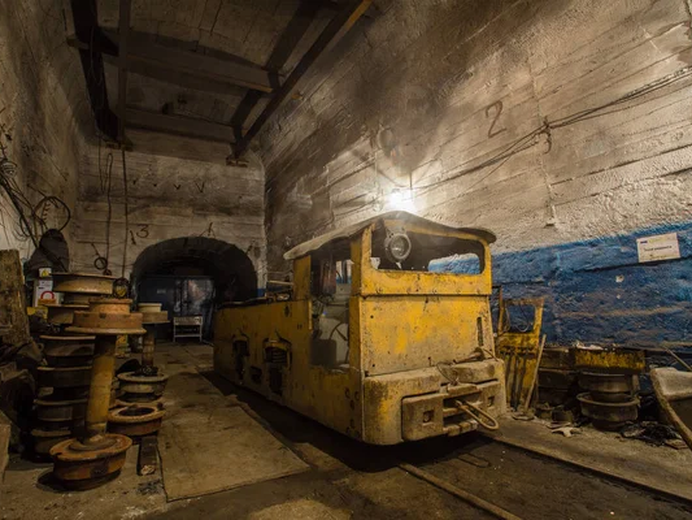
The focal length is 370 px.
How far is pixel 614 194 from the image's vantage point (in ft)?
13.3

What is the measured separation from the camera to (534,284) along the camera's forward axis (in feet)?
15.6

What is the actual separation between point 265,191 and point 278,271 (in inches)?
121

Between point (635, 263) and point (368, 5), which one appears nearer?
point (635, 263)

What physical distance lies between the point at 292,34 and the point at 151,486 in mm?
8821

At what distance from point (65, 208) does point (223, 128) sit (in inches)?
206

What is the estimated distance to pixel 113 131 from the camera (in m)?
11.0

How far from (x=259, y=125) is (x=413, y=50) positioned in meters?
5.75

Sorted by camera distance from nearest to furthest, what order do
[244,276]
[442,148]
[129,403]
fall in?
1. [129,403]
2. [442,148]
3. [244,276]

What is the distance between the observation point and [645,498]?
2.19 meters

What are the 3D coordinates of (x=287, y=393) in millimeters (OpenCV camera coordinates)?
(-588, 1348, 3740)

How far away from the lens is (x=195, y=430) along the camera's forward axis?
3.66 meters

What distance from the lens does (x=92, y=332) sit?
2608mm

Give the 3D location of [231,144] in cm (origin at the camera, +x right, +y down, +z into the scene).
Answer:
(-382, -386, 1246)

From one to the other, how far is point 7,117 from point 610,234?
7.73 meters

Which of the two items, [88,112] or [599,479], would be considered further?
[88,112]

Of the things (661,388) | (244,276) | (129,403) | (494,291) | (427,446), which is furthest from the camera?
(244,276)

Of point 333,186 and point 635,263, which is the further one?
point 333,186

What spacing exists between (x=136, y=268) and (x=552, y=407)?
38.5 feet

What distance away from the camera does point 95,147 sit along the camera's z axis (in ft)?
35.4

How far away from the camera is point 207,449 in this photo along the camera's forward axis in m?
3.18

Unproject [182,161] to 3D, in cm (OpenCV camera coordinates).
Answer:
(-525, -316, 1201)

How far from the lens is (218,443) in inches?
130
